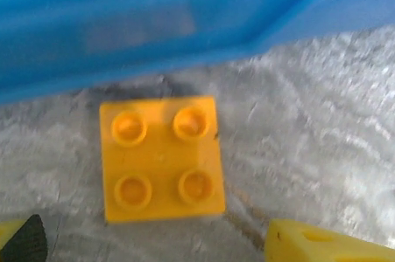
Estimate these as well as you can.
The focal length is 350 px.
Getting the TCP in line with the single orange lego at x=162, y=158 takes 3 millimetres to the right and 21 millimetres up.
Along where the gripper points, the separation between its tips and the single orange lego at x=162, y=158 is 8 millimetres.
